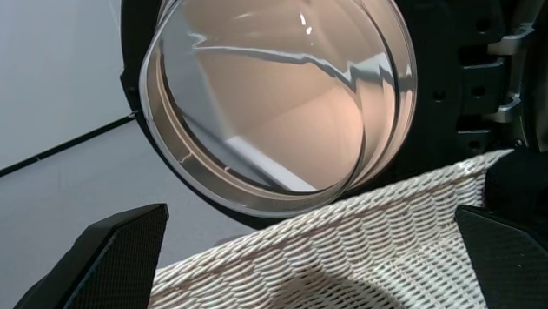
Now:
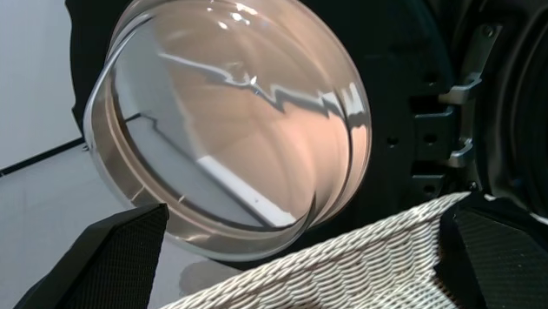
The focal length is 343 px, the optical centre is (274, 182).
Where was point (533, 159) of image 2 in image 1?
out of view
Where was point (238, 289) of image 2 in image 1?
[288, 234]
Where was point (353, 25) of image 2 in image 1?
out of view
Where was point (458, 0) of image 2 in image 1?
out of view
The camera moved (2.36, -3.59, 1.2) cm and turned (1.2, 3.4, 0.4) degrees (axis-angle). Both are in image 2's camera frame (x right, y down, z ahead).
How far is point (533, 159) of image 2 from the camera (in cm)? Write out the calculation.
Same point in image 1: out of view, so can't triangulate
Estimated depth: about 28.7 cm
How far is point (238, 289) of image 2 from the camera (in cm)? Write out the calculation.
Same point in image 1: (288, 234)
Lens distortion: small
With the camera's turn undone = (288, 234) rotated by (-1.2, -3.4, -0.4) degrees = (268, 241)
Shift in y = 241 - 289 = -48 px
Pixels from centre = 241 - 182 = 59 px
Depth = (focal length * move down - pixels from centre * move ahead) / shift = (343 * (-3.59) - 59 * 1.2) / (-48) = (-1231.37 - 70.8) / (-48) = -1302.17 / (-48) = 27.1 cm
